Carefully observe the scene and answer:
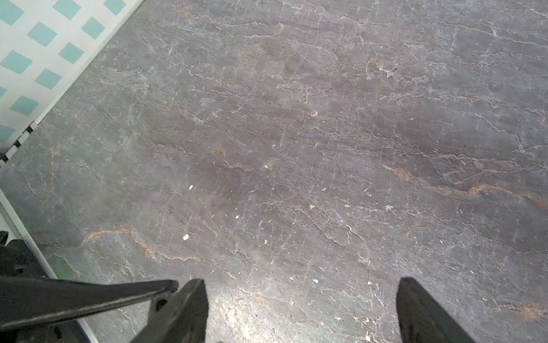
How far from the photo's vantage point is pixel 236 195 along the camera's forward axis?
35.2 centimetres

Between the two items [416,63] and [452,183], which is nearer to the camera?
[452,183]

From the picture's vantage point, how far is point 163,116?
16.25 inches

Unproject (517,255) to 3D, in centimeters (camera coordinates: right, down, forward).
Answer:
(24.6, 7.9, 24.8)

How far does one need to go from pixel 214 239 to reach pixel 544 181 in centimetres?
37.7

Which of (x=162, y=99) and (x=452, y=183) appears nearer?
(x=452, y=183)

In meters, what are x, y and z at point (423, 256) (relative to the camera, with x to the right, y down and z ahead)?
(0.160, 0.084, 0.274)

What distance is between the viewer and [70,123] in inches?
18.26

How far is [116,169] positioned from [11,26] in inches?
11.17

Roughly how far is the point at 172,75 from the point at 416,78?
1.180ft

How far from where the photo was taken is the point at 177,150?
1.288 feet

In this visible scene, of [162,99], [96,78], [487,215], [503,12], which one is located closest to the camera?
[487,215]

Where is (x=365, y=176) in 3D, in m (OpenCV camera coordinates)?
(0.110, 0.005, 0.307)

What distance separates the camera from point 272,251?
1.061 feet

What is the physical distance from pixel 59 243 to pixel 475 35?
62.2cm

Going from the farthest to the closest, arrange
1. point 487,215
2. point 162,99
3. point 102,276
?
point 162,99 > point 102,276 > point 487,215

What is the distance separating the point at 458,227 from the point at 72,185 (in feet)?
1.72

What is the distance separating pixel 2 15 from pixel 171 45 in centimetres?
24.9

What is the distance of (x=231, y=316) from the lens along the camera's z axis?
1.060 ft

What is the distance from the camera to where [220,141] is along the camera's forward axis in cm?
37.5

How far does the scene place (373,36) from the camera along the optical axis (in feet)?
1.11

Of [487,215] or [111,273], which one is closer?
[487,215]

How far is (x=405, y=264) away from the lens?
0.28 metres
